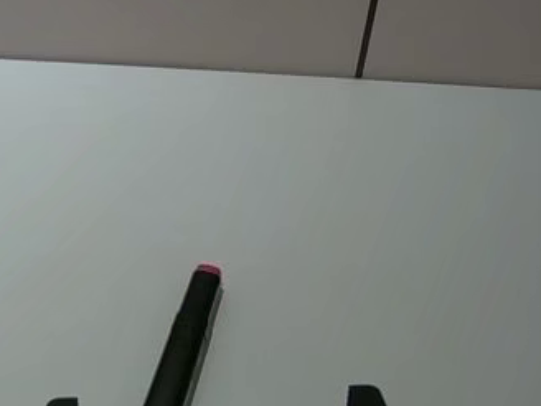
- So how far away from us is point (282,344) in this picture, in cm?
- Maybe 30.4 centimeters.
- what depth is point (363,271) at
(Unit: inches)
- 13.4 inches or so.
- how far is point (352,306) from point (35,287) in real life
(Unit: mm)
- 155 millimeters
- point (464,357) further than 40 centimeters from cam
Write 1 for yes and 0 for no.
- 0
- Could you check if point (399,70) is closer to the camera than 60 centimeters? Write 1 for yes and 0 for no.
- 1
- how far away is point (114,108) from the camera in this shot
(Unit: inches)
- 15.9 inches, roughly.
